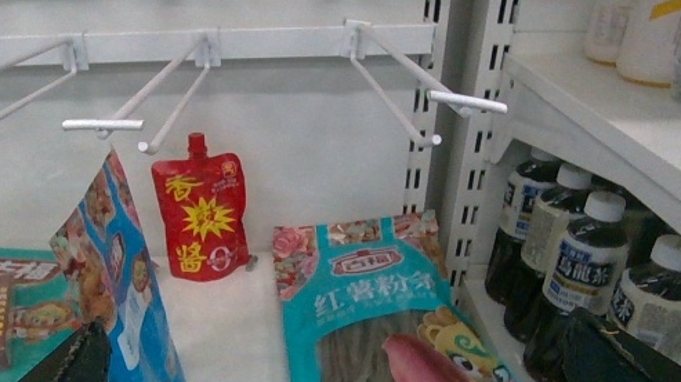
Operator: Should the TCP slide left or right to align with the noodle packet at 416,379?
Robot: Right.
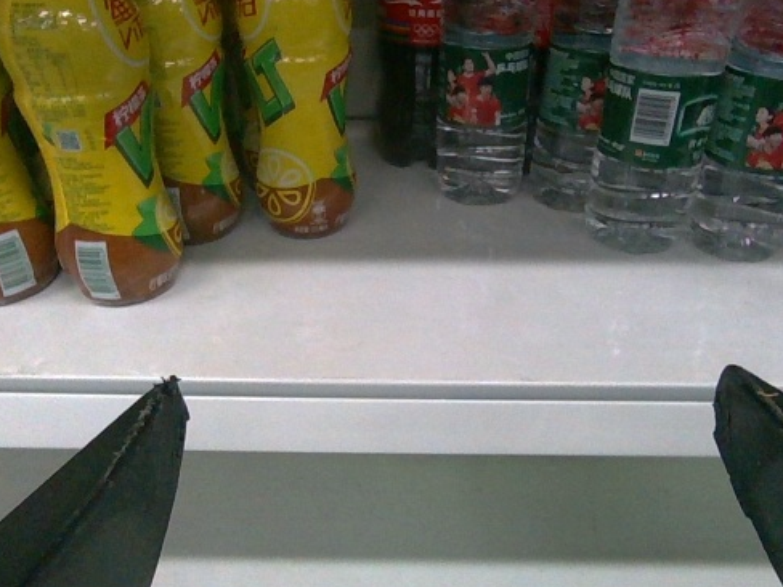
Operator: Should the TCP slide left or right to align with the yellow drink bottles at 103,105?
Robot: Left.
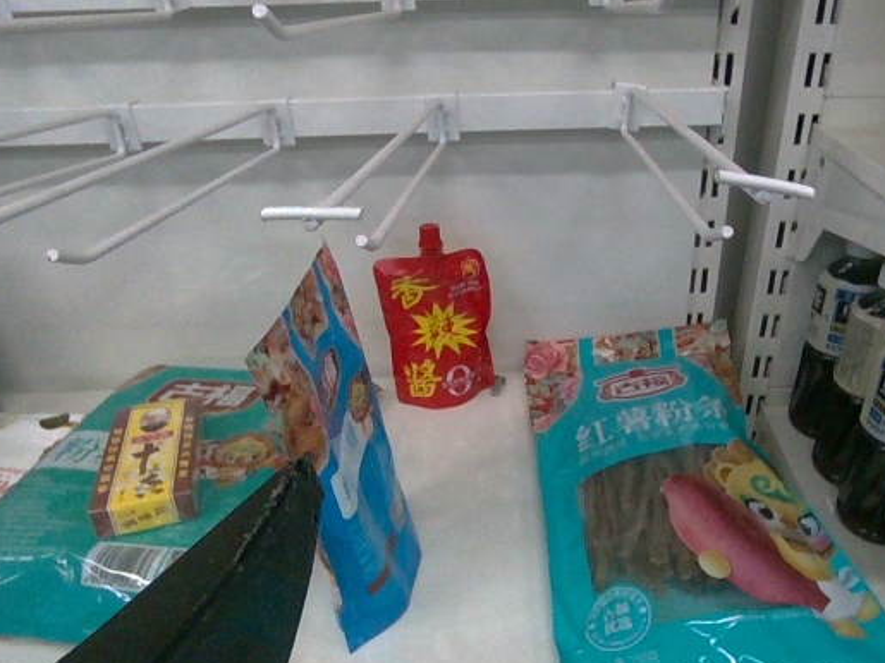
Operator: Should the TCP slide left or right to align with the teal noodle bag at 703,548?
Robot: Right.
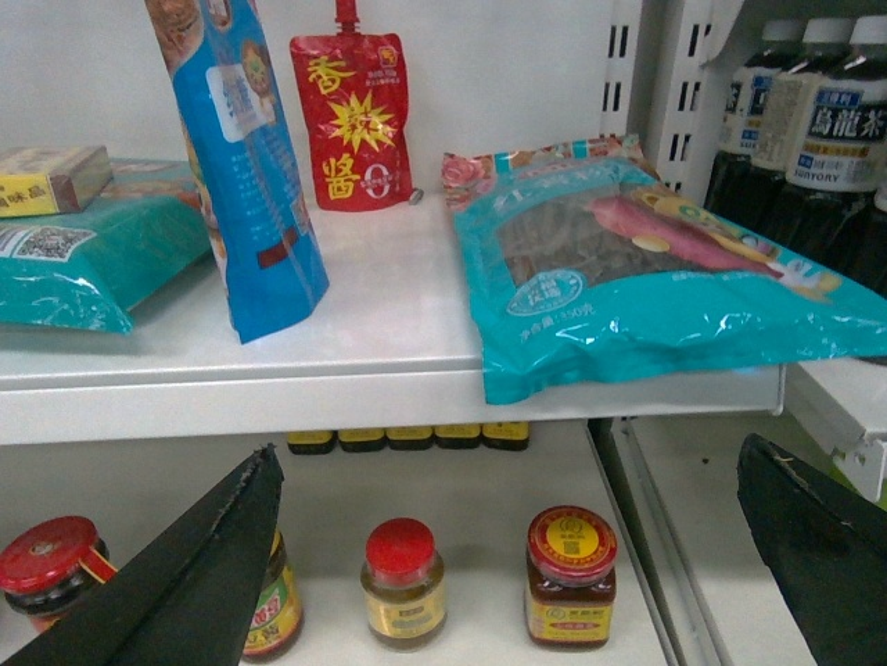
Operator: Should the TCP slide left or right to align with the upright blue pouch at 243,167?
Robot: Left.
